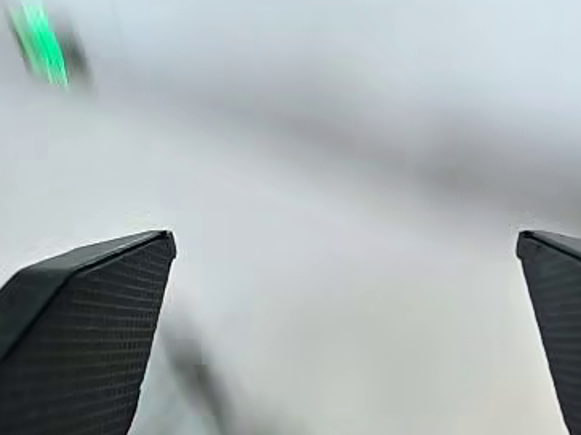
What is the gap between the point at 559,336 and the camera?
0.263ft

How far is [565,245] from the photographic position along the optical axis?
0.258 feet

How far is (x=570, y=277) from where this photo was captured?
76mm

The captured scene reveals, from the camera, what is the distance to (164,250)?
10.3 centimetres

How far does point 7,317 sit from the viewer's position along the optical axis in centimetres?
6.6

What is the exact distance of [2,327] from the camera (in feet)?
0.212

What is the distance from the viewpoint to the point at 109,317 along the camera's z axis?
82 millimetres
